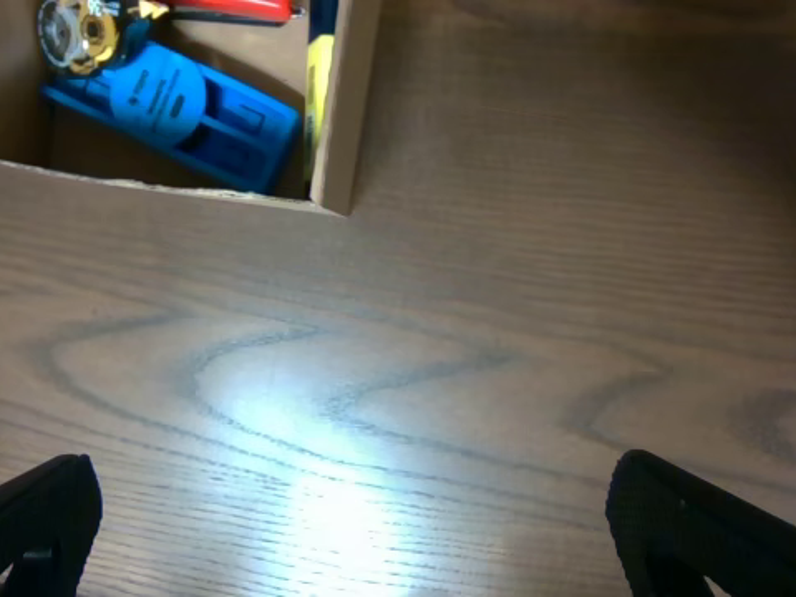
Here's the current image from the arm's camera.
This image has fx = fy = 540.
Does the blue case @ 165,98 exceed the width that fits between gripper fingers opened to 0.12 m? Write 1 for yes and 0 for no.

0

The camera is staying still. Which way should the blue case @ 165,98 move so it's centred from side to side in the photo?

right

